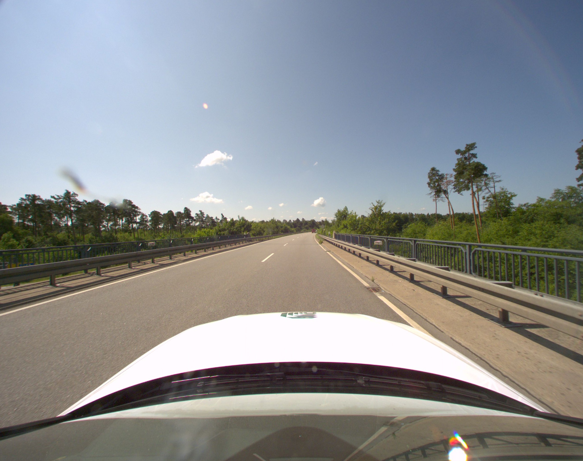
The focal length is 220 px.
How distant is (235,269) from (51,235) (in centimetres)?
10447

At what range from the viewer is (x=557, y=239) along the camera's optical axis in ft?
88.9

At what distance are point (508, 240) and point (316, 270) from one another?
131 ft

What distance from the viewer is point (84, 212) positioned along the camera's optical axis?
65.9 meters

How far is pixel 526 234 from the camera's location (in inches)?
1306

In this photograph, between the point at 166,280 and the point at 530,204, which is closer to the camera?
the point at 166,280

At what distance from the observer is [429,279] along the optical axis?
4.44 m

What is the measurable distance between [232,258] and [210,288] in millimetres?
6630

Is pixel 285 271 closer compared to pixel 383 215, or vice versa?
pixel 285 271

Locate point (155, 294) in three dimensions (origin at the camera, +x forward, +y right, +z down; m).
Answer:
(5.33, -3.42, 1.57)

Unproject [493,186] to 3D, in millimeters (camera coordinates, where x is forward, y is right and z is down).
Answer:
(58754, 53342, -11204)

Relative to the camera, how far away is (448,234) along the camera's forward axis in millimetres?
45801

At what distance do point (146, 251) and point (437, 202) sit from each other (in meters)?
78.3

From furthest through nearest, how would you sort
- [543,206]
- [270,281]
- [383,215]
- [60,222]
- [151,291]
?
1. [60,222]
2. [543,206]
3. [383,215]
4. [270,281]
5. [151,291]

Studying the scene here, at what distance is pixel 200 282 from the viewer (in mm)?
6527

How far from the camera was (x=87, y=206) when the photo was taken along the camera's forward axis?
67.0 m

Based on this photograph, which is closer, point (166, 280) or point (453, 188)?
point (166, 280)

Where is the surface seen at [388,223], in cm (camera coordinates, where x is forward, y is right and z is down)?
(3034, 1297, -75)

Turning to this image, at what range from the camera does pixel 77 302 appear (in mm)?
4774

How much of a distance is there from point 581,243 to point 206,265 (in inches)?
1921

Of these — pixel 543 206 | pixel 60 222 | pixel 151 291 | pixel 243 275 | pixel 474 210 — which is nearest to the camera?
pixel 151 291

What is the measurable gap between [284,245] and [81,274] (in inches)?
658

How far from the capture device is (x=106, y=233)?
64426 millimetres
